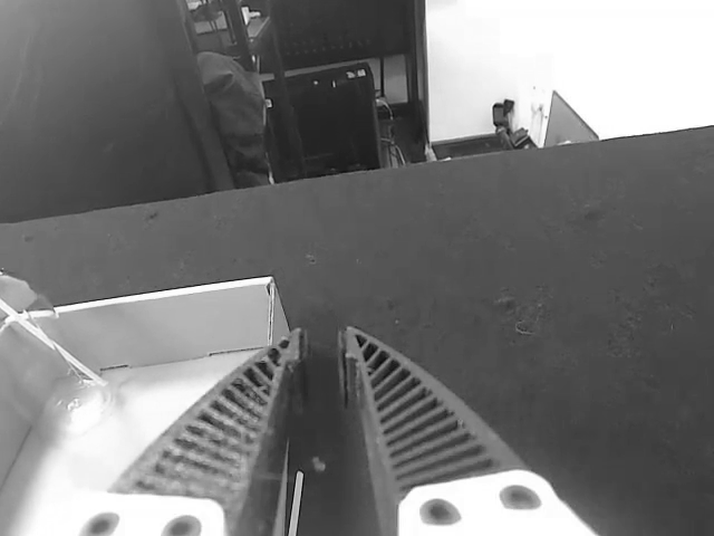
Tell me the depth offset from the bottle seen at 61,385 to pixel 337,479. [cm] -5 centimeters
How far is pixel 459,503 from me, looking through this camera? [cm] 8 centimeters
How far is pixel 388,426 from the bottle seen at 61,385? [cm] 24 centimeters
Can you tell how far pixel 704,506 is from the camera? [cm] 20 centimeters
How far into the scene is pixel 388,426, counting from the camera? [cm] 11 centimeters
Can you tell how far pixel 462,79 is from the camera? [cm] 148 centimeters
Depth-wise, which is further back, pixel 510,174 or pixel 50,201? pixel 50,201
